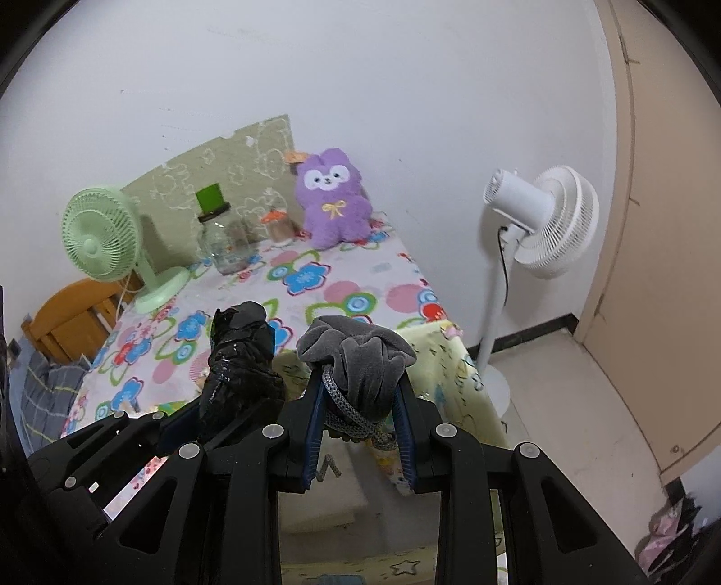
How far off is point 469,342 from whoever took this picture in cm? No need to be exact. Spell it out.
One hundred one centimetres.
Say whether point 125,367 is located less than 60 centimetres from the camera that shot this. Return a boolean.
True
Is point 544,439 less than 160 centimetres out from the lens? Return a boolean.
True
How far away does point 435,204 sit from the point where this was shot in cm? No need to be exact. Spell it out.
Sixty-six centimetres.
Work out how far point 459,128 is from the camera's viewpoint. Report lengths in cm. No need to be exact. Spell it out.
Fifty-four centimetres.
